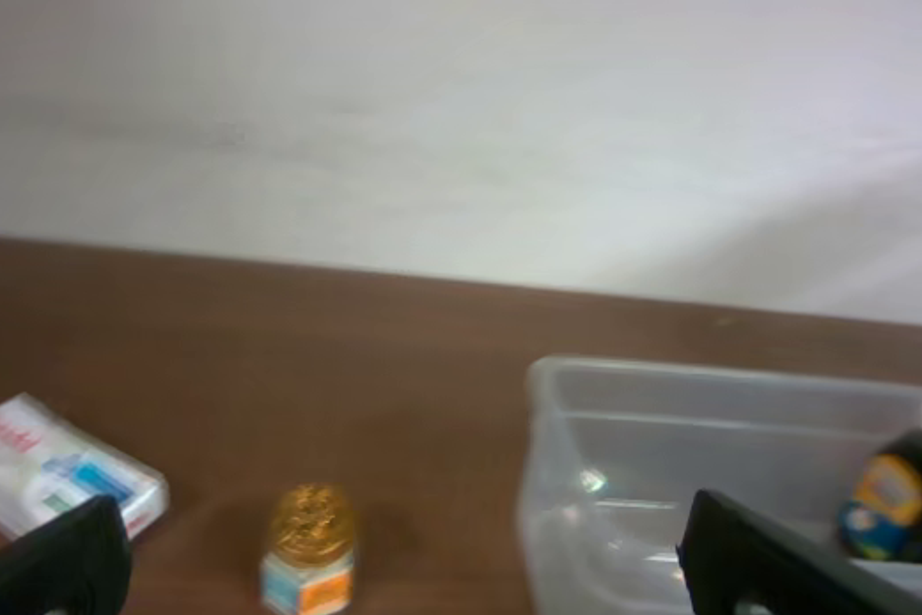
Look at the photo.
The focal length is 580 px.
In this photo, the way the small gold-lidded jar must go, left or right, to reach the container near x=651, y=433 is right.
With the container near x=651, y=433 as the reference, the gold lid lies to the left in the picture.
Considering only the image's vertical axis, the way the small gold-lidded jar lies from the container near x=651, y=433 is down.
